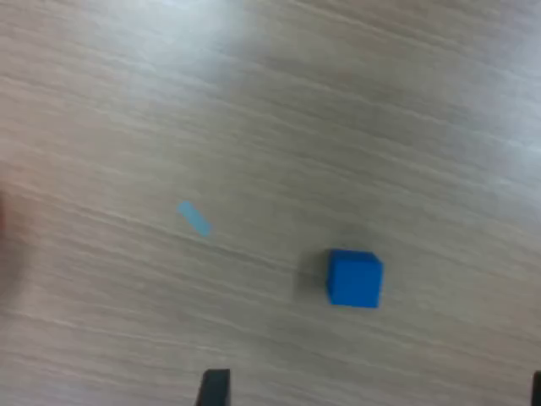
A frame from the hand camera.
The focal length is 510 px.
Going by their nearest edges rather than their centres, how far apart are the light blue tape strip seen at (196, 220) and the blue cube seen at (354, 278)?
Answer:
7.0 centimeters.
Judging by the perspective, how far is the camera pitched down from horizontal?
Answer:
81 degrees.
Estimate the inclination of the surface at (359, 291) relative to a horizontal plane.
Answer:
1 degree.
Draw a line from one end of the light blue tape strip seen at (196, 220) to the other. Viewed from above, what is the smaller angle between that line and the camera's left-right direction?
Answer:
46 degrees.
